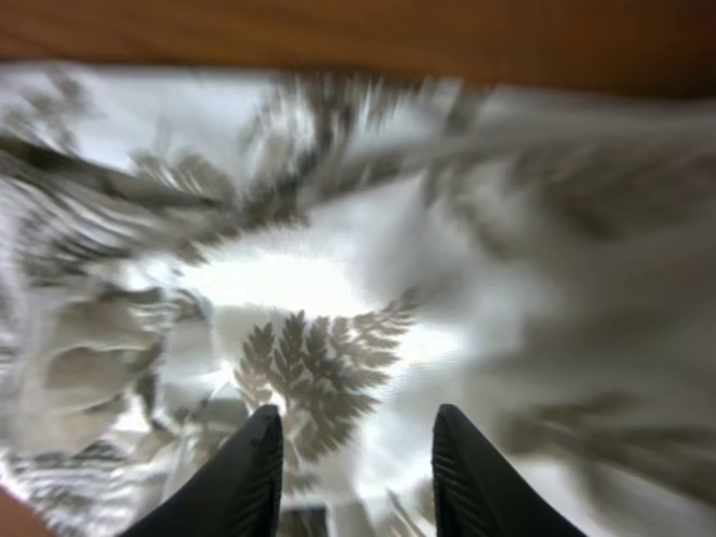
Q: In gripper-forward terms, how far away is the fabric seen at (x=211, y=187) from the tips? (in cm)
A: 11.0
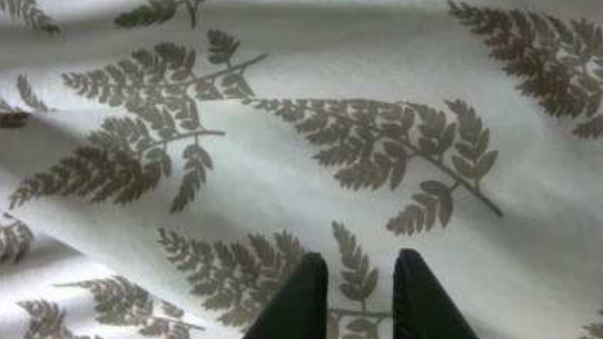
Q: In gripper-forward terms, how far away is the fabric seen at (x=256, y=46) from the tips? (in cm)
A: 9.1
